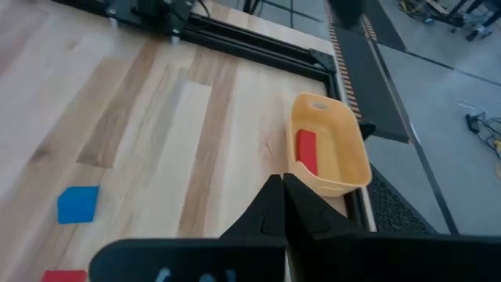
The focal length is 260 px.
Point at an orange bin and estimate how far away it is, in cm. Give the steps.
Location: (322, 116)
Endpoints: (287, 152), (361, 135)
Apparent size = sqrt((361 - 287)**2 + (152 - 135)**2) = 76 px
Real size ~ 11.9 cm
Distance from the camera = focal length * real size / apparent size = 260 * 11.9 / 76 = 40.7 cm
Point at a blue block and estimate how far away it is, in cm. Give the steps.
Location: (77, 200)
Endpoints: (77, 186), (78, 222)
Apparent size = sqrt((78 - 77)**2 + (222 - 186)**2) = 36 px
Real size ~ 3.8 cm
Distance from the camera = focal length * real size / apparent size = 260 * 3.8 / 36 = 27.4 cm
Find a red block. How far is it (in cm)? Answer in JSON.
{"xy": [305, 136], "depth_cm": 41.0}
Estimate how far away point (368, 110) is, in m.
2.086
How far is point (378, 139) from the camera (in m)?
1.914
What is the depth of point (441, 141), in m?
2.180
